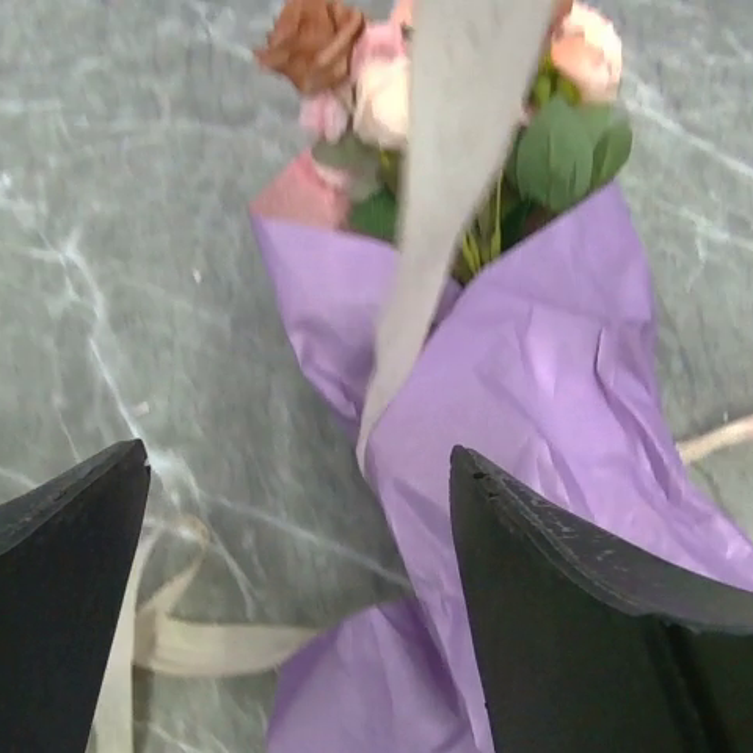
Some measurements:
Sliding the camera sideways to get the purple paper at (531, 388) out of the shot quickest, which way should it move, left or right?
A) right
B) left
-> B) left
Suppose the purple paper at (531, 388) gets nudged to the left in the picture; would it end up more centred?
A) no
B) yes
-> B) yes
